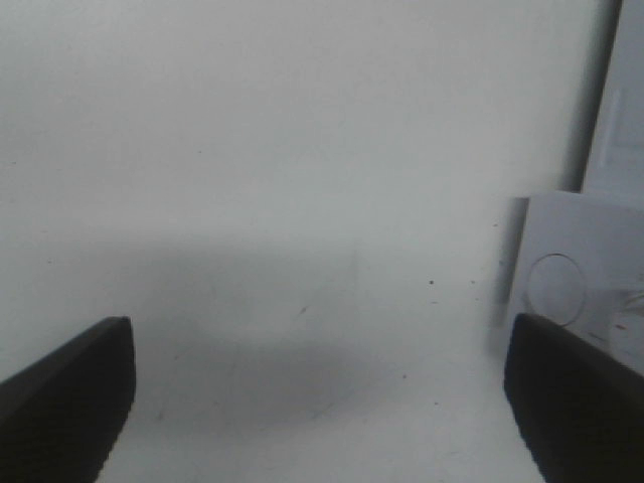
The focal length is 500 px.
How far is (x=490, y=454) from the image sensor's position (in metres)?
0.33

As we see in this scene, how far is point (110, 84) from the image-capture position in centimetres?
20.8

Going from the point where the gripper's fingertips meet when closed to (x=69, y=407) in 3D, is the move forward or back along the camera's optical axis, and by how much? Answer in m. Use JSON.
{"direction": "back", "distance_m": 0.030}

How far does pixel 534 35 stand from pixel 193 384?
256mm

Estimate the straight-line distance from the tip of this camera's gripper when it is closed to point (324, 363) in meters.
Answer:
0.15

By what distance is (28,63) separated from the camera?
0.20 meters

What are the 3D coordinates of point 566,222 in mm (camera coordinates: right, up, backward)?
(119, -1, -247)

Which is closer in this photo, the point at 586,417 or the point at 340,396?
the point at 586,417

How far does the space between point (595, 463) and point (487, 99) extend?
21.9 cm

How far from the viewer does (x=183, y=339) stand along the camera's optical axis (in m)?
0.24

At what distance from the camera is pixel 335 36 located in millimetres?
238

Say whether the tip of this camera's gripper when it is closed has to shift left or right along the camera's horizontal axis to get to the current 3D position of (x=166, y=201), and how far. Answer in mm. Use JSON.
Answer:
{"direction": "left", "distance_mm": 70}

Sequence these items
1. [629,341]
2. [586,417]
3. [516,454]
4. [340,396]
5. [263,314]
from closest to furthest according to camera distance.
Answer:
[586,417] < [629,341] < [263,314] < [340,396] < [516,454]

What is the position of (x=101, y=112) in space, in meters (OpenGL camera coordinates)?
(-0.091, 0.045, -0.209)

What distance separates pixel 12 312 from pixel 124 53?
11.7cm

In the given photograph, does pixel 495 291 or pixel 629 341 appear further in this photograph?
pixel 495 291

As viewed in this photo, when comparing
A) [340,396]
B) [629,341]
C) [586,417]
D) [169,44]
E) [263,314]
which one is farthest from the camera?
[340,396]

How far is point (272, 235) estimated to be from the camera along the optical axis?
24.5 centimetres

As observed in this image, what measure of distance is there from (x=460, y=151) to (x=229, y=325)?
15.2 centimetres

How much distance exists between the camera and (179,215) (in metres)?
0.23

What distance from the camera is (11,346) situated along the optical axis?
0.21 metres

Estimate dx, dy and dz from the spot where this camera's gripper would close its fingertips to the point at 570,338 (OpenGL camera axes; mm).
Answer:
(51, 7, 17)

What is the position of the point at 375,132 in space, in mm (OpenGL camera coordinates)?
(27, 45, -254)

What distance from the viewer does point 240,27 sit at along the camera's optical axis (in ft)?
0.73

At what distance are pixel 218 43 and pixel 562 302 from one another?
0.20 metres

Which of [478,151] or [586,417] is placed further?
[478,151]

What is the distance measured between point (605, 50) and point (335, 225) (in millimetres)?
190
